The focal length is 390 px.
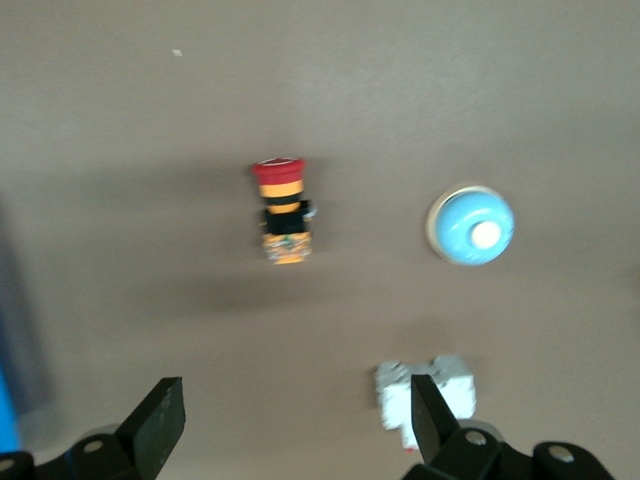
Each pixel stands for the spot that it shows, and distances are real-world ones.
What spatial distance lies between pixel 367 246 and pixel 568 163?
17.7 cm

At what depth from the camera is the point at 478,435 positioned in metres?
0.103

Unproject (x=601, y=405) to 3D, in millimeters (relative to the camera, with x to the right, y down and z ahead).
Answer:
(277, 163, 380)

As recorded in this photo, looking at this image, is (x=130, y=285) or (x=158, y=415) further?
(x=130, y=285)

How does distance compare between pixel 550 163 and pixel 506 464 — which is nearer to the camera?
pixel 506 464

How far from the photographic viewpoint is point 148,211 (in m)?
0.311

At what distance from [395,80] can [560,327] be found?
0.268 meters

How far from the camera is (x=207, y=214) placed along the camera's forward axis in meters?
0.314

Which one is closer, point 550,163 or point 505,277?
point 550,163

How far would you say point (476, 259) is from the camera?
11.77 inches

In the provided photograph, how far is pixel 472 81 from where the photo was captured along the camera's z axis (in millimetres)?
293

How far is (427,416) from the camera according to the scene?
0.123m

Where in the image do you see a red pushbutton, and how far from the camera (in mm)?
[282,211], 288 mm

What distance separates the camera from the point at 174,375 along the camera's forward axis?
13.98 inches

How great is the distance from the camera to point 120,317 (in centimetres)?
33.7

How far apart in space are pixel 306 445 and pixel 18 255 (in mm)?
311

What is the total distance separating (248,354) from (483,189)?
0.248m

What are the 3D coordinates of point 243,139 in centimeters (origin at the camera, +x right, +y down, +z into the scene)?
(-6.1, -7.9, 29.9)
